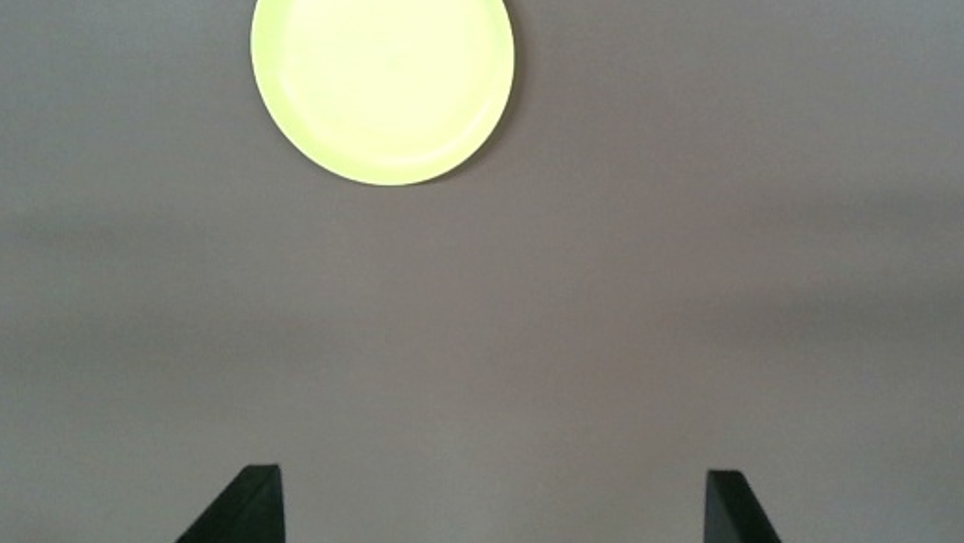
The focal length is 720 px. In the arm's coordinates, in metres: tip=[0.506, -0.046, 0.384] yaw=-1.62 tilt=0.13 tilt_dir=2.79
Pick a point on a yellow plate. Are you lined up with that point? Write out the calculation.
Yellow plate: at (382, 30)
Spot straight below the gripper: (550, 184)
Gap right in the image ≈ -0.119 m
Gap up in the image ≈ 0.112 m
Image right, in the arm's axes = (cos(yaw), sin(yaw)) = (cos(-1.62), sin(-1.62)) = (-0.049, -0.999)
Image up, in the arm's axes = (-sin(yaw), cos(yaw)) = (0.999, -0.049)
Move = gap right · image right + gap up · image up = -0.119 · (-0.049, -0.999) + 0.112 · (0.999, -0.049) = (0.118, 0.113) m
Goal = tip + move = (0.506, -0.046) + (0.118, 0.113) = (0.624, 0.067) m
Distance to move = √(0.118² + 0.113²) = 0.163 m
Lined up (within 0.02 m)? 0.163 ≥ 0.02, so no
